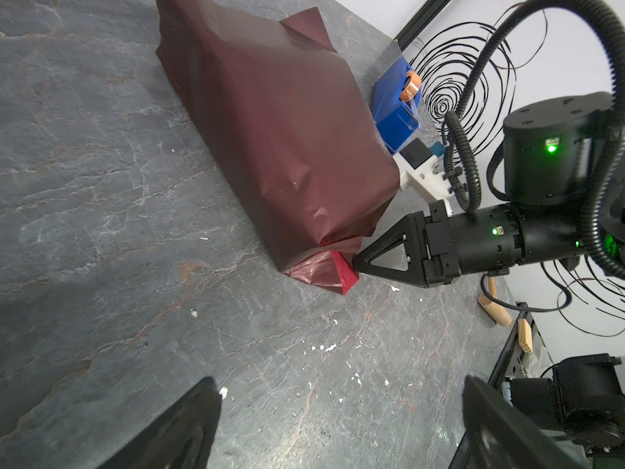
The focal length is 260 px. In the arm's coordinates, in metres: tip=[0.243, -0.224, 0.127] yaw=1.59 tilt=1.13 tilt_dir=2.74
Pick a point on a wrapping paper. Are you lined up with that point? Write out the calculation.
Wrapping paper: at (262, 80)
Where the gripper would land, going straight down: (224, 388)
Offset right in the picture ~ -0.037 m, after correcting for the viewing angle (in raw pixels, the point is right of the landing spot)
Offset up in the picture ~ 0.188 m
Picture right, in the arm's axes = (cos(yaw), sin(yaw)) = (cos(1.59), sin(1.59)) = (-0.019, 1.000)
Picture up, in the arm's axes = (-sin(yaw), cos(yaw)) = (-1.000, -0.019)
Move = offset right * picture right + offset up * picture up = -0.037 * (-0.019, 1.000) + 0.188 * (-1.000, -0.019) = (-0.187, -0.041) m
Target = tip + move = (0.243, -0.224) + (-0.187, -0.041) = (0.056, -0.265) m
Distance to move = sqrt((-0.187)**2 + (-0.041)**2) = 0.191 m
Lined up (within 0.02 m)? 0.191 >= 0.02, so no
